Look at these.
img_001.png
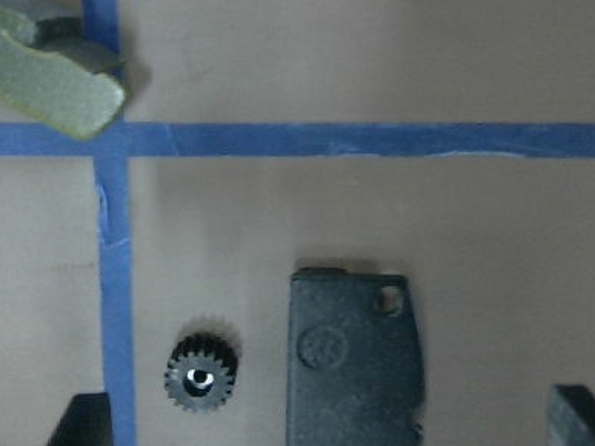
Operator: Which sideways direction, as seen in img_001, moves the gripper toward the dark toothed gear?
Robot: Left
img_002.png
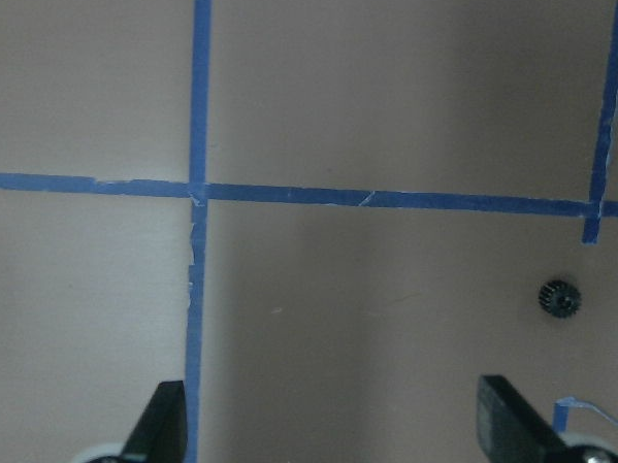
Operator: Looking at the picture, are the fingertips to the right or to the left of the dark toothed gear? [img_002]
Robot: Left
